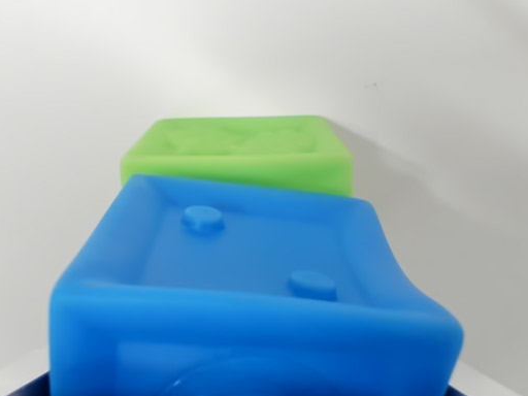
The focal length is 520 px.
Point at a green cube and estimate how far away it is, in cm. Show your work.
Location: (272, 152)
Endpoints: (134, 144), (350, 156)
Span in the image = sqrt((350 - 134)^2 + (156 - 144)^2) = 216 px
Real span ≈ 5.4 cm
Depth = focal length * real span / span in the image = 520 * 5.4 / 216 = 13.0 cm
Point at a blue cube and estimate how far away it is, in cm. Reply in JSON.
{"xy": [218, 304], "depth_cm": 6.9}
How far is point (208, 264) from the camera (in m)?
0.081
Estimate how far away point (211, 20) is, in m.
0.159
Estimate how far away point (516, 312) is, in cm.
18.6
